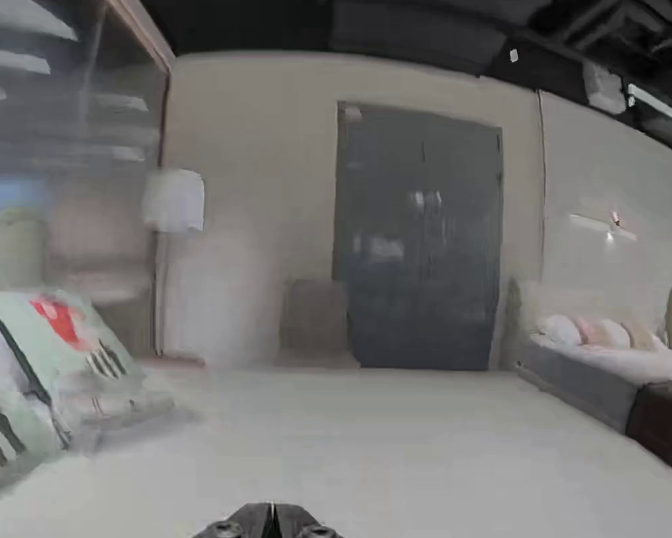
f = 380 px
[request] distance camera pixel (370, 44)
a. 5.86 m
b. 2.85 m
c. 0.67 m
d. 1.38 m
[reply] b
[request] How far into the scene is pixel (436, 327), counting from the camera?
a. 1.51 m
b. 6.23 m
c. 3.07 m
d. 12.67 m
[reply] c
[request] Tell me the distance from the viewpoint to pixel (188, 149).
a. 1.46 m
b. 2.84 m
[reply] b
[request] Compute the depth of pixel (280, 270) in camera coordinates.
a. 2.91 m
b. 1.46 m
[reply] a
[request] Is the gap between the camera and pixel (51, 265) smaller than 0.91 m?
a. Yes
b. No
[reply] b
